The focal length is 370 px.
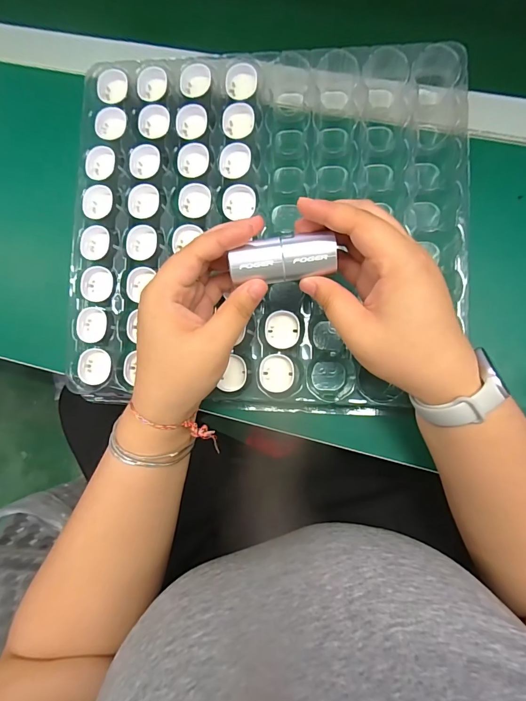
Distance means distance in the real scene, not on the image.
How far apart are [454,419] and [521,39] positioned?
143.4 cm

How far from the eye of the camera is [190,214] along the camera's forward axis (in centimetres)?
33.2

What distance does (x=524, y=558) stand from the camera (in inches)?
10.10

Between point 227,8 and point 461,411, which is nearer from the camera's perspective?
point 461,411

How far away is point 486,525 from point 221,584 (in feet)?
0.625

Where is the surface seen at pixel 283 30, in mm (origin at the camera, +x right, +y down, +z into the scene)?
(76, -1166, 1364)

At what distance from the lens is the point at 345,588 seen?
20.9cm

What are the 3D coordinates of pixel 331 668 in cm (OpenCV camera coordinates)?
(3.3, 15.0, 17.7)

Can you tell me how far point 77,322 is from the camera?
0.321m

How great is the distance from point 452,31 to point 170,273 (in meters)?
1.503

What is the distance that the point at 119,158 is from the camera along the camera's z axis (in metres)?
0.328

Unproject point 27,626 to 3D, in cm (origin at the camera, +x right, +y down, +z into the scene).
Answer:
(-16.7, 19.6, 26.6)

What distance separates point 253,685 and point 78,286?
0.301 metres

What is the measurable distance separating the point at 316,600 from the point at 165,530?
0.133 metres

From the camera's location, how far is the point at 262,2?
1285mm

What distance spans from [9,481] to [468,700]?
1305mm

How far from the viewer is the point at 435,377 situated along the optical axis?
0.220m

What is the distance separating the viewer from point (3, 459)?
1.111 m

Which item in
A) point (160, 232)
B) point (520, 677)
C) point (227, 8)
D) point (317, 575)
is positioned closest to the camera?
point (520, 677)

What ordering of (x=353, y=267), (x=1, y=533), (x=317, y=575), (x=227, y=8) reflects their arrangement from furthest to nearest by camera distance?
(x=227, y=8) > (x=1, y=533) > (x=353, y=267) > (x=317, y=575)

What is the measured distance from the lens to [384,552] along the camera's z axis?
0.227 meters

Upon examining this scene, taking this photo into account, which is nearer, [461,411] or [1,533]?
[461,411]

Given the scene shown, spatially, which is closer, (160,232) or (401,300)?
(401,300)
